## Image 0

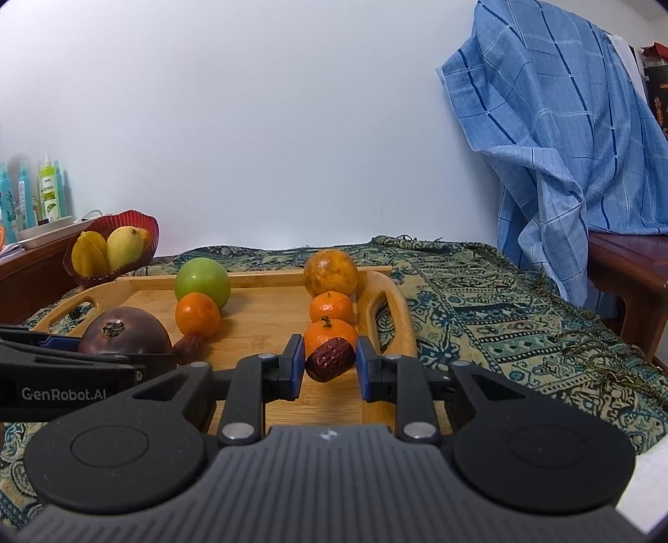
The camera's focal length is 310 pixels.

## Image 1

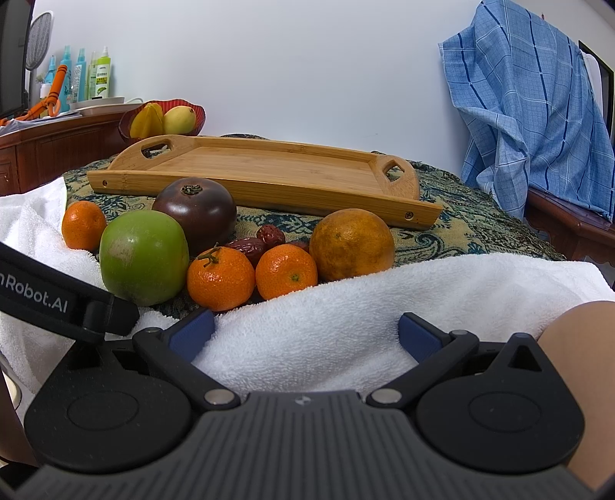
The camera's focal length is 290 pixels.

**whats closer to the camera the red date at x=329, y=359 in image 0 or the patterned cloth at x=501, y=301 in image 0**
the red date

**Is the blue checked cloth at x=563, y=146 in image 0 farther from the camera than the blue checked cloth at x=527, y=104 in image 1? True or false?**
false

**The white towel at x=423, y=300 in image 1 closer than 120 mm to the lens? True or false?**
false

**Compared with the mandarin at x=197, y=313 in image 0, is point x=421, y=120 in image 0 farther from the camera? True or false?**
true

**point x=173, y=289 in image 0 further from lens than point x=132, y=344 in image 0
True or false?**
true

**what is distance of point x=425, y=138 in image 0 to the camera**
641 mm

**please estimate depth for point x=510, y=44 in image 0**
453 mm

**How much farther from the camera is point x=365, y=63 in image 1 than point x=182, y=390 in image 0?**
619 mm

